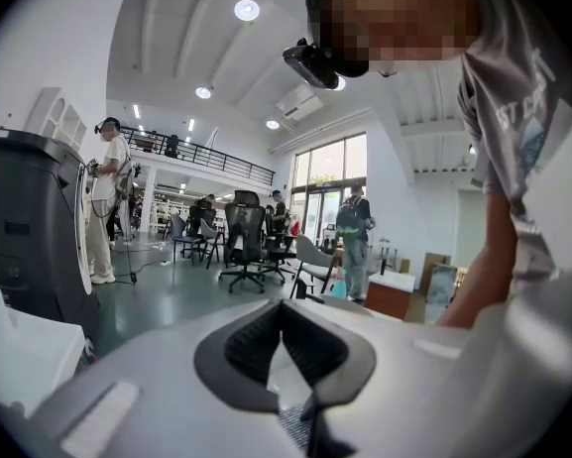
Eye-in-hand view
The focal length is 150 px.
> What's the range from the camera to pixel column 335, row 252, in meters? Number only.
3.831
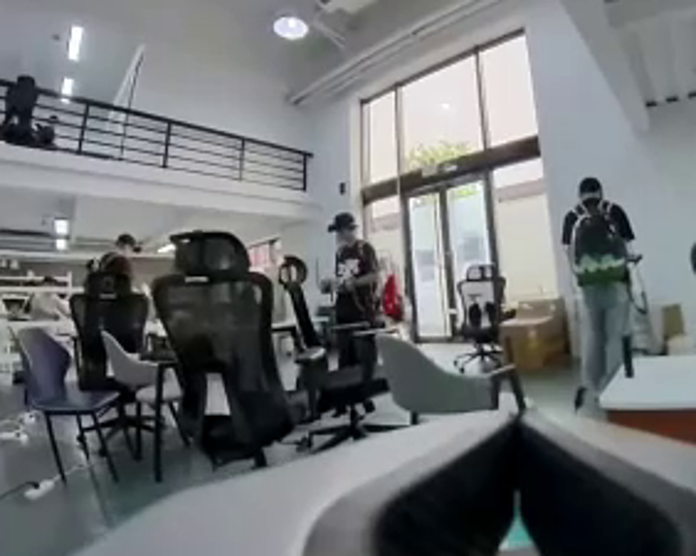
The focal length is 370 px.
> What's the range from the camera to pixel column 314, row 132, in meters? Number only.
7.111
